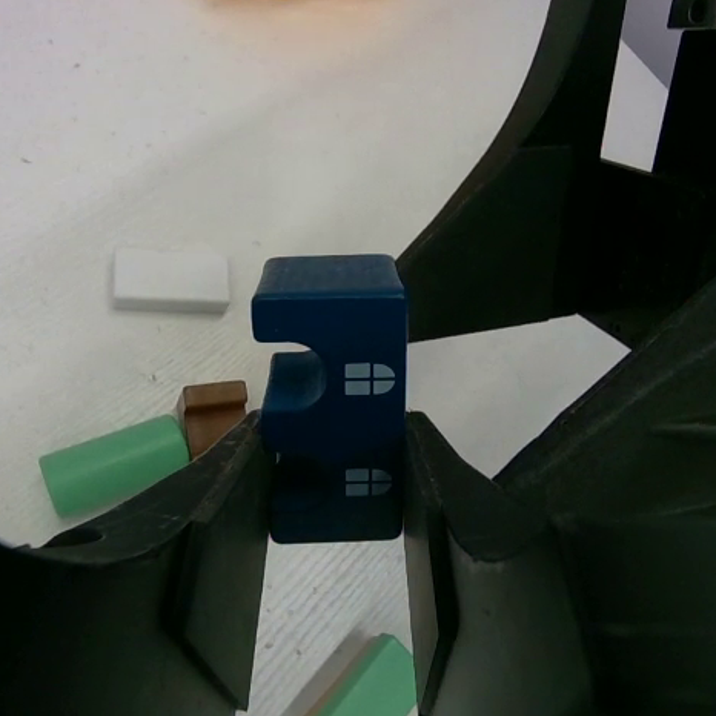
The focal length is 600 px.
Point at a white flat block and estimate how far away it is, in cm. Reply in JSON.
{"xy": [172, 280], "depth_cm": 31.5}
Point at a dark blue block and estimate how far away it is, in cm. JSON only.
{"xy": [332, 369], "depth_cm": 11.8}
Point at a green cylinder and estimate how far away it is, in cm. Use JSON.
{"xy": [111, 461], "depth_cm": 26.0}
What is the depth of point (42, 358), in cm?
28.9
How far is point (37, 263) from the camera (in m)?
0.303
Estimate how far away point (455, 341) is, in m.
0.388
